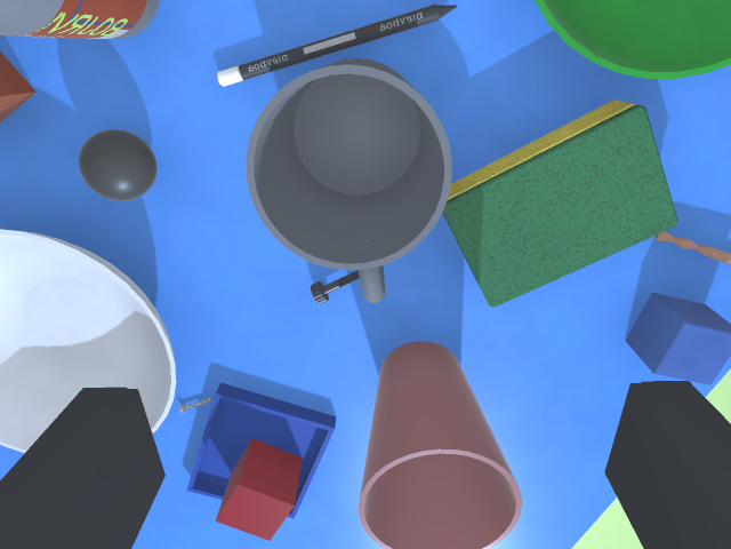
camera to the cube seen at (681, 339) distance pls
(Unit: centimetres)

29.3 cm.

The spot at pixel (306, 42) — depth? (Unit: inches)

10.3 in.

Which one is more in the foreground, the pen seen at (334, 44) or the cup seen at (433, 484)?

The pen.

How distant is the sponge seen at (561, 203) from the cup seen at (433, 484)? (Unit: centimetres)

19.2 cm.

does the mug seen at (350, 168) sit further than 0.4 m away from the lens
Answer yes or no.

No.

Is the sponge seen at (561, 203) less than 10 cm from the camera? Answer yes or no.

No.

